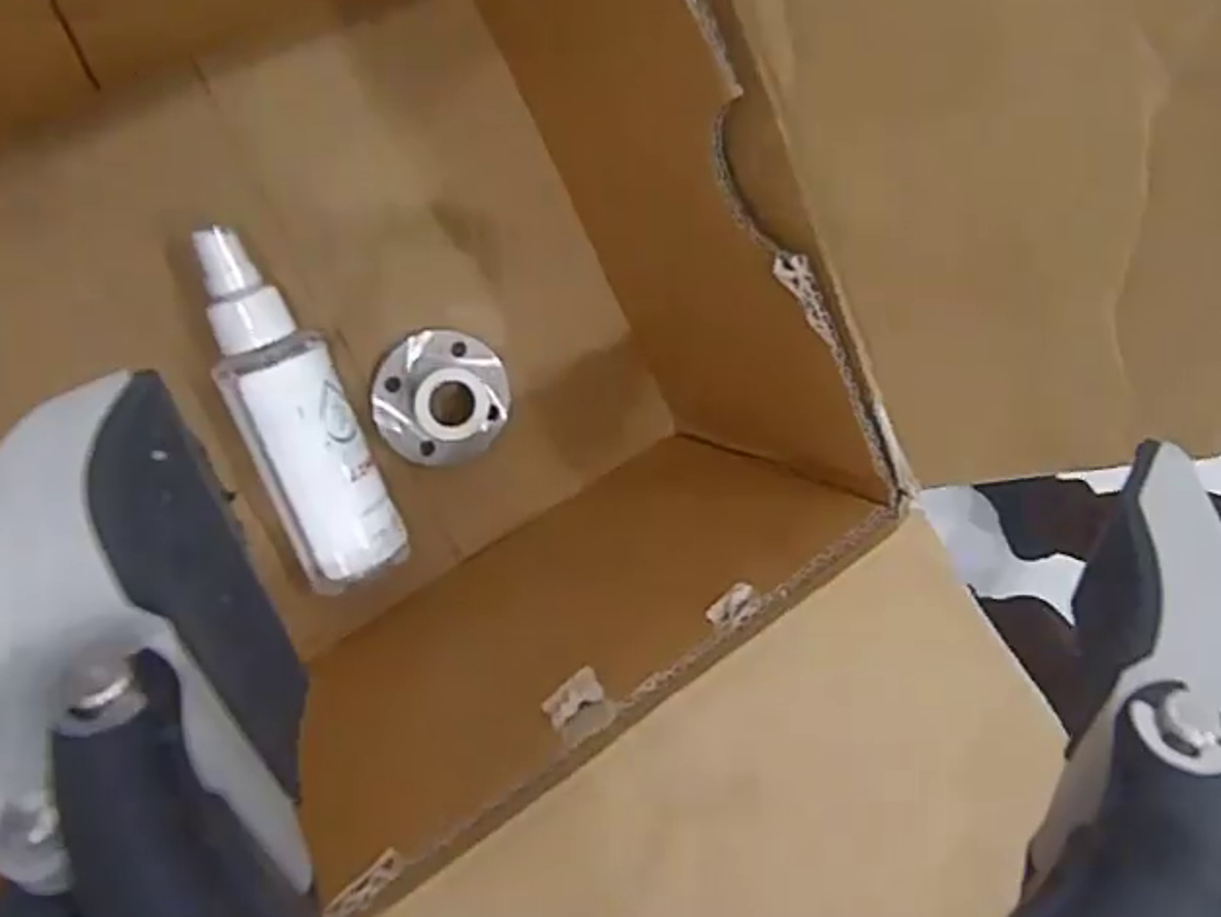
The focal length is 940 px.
Operator: Need the white bottle at (283, 393)'s length.
[1] 7 inches
[2] 5 inches
Robot: 2
Operator: Planning a pinch grasp: is the white bottle at (283, 393) narrower than the 3 inches finger gap?
[1] Yes
[2] No
Robot: 1
Operator: What depth would a depth sensor at the camera report for the white bottle at (283, 393)?
[1] 4 inches
[2] 11 inches
[3] 7 inches
[4] 2 inches
Robot: 2
